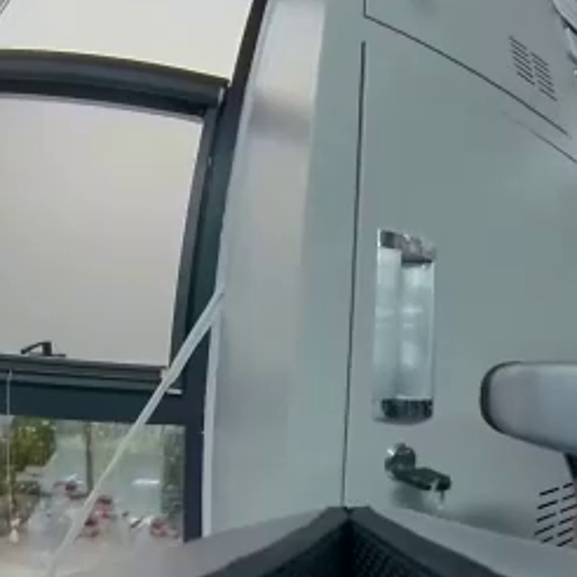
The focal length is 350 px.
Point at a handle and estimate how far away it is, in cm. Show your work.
Pixel: (399, 327)
Edges: (402, 423), (406, 235)
Size in pixels = √((406 − 402)² + (423 − 235)²) = 188 px
Actual size ≈ 10.9 cm
Depth = focal length × actual size ÷ size in pixels = 350 × 10.9 ÷ 188 = 20.3 cm
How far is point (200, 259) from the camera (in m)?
0.807
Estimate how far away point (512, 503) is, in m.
0.231
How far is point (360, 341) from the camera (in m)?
0.187
